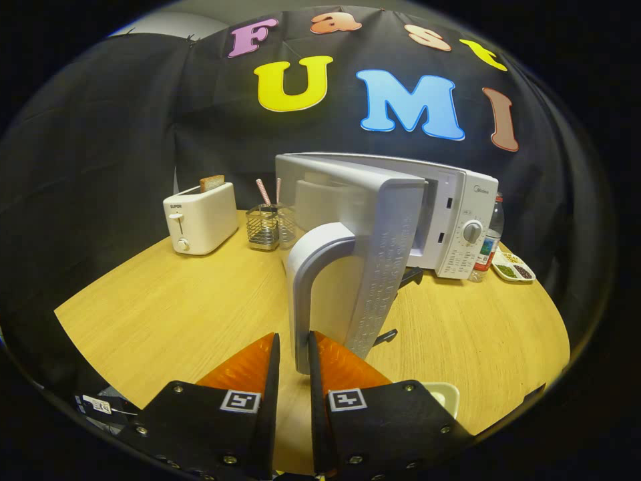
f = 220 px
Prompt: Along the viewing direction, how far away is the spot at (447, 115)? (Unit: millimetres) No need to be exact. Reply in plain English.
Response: The spot at (447, 115) is at a depth of 505 mm.

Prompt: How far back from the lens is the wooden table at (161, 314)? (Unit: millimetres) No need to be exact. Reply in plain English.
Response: The distance between the camera and the wooden table at (161, 314) comes out to 280 mm.

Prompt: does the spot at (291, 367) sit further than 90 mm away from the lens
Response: Yes

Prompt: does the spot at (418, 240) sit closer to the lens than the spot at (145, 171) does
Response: Yes

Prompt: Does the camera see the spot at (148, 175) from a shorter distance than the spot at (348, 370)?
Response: No

